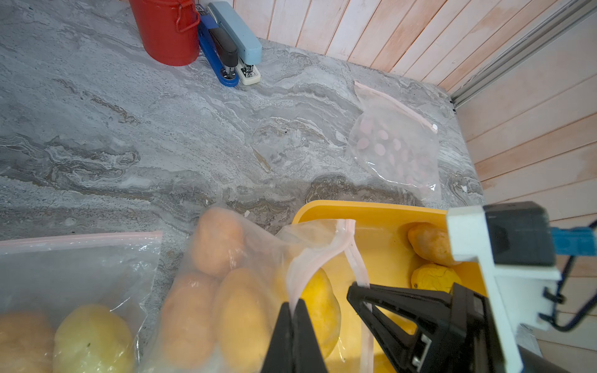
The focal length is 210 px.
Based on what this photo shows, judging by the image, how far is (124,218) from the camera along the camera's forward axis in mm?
274

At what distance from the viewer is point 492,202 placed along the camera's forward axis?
0.577 meters

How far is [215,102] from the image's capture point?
0.367 metres

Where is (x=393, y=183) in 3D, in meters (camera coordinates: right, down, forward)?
(0.214, -0.014, 0.446)

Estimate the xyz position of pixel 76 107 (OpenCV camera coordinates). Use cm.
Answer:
(-30.7, -11.1, 29.5)

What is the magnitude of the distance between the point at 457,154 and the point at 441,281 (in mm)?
369

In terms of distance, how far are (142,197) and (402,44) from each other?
2.037 ft

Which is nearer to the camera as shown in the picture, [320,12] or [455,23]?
[320,12]

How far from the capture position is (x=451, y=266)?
1.234 ft

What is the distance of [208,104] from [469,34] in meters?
0.620

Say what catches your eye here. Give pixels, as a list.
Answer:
- yellow potato [317, 306]

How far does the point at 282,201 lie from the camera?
35.2cm

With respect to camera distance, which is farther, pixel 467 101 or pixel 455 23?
pixel 467 101

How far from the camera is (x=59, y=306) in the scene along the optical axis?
0.229 meters

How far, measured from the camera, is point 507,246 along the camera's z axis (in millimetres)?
110

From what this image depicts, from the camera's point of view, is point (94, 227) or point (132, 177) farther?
point (132, 177)

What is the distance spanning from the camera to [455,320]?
148 millimetres

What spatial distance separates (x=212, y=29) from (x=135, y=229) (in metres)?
0.317
